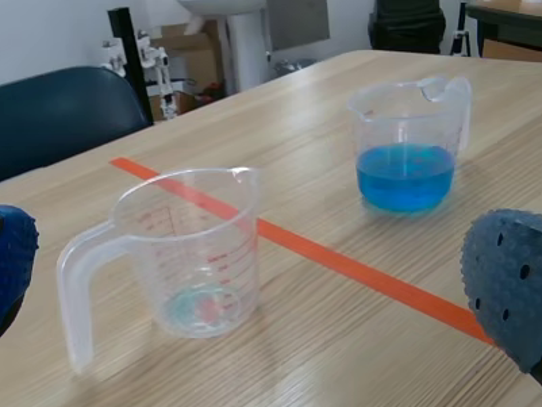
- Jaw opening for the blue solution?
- 7.3 cm
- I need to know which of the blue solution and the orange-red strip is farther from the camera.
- the blue solution
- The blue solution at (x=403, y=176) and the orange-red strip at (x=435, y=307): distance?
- 12.4 cm
